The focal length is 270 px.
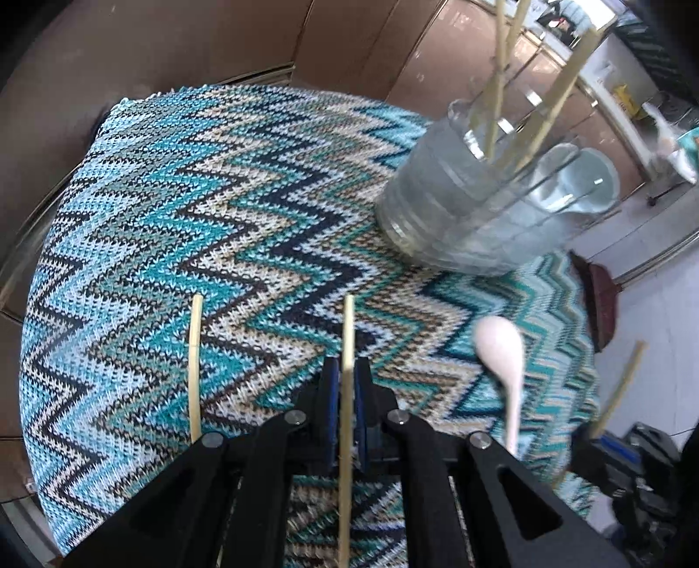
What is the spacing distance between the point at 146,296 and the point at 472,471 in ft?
0.543

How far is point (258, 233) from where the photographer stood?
0.154 metres

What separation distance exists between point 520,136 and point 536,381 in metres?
0.206

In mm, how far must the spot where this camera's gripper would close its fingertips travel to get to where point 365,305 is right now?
43

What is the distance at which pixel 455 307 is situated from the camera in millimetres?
184

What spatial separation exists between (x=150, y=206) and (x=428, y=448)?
0.195 meters

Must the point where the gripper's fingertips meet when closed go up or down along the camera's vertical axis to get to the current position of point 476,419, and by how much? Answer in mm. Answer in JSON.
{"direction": "down", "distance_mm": 53}

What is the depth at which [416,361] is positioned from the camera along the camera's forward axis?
15.9cm

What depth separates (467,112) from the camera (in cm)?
10.0

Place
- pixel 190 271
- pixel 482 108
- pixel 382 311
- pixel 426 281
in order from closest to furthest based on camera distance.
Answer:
pixel 482 108
pixel 190 271
pixel 382 311
pixel 426 281

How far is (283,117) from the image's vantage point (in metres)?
0.198

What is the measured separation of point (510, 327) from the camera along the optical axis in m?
0.179

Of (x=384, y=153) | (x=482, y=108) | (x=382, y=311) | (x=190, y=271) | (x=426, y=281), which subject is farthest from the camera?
(x=384, y=153)

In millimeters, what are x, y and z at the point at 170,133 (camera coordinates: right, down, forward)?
(-146, -135, 158)

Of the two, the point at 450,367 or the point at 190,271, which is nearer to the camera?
the point at 190,271

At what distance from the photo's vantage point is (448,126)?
107mm

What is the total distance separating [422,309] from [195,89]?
30.0cm

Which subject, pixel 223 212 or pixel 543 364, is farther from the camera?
pixel 543 364

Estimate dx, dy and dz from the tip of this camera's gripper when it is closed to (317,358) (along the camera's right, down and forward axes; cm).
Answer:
(-1.5, -0.1, 1.0)

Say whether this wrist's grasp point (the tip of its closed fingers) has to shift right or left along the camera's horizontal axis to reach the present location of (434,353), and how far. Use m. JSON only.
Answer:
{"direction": "right", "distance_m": 0.058}

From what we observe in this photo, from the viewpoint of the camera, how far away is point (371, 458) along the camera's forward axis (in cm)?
6.5

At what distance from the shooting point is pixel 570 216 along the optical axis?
0.123 m

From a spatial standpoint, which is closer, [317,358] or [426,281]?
[317,358]

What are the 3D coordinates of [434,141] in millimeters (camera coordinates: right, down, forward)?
(46, -80, 118)

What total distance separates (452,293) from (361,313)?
77 mm

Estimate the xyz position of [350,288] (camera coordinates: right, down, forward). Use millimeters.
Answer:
(3, -4, 162)

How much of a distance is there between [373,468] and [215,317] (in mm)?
107
